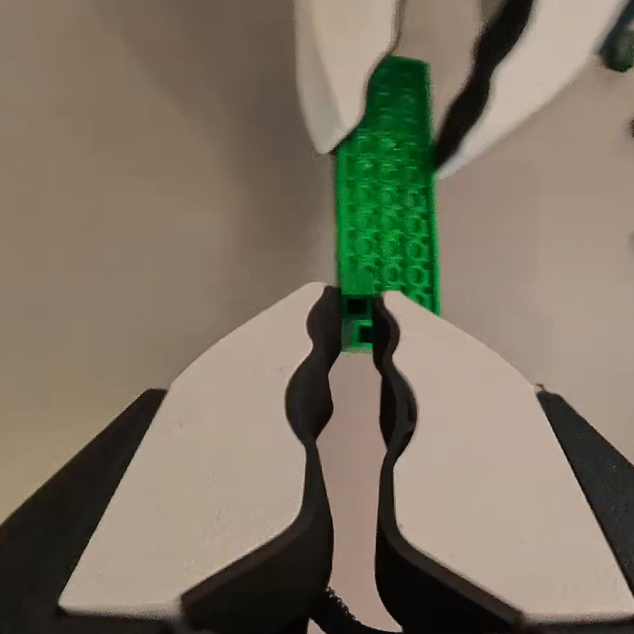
Find the difference in distance from the camera, the spot at (114,374) versus the spot at (399,497). (Unit: centimeters) Answer: about 15.3cm
Give the depth of the spot at (497,41) relative to the camera. (Unit: centimeters) Answer: about 15.4cm
Tell which is farther away: the spot at (502,603) or the spot at (360,278). Answer: the spot at (360,278)
Which is nearest the camera out of the spot at (627,431) and the spot at (289,487)? Answer: the spot at (289,487)
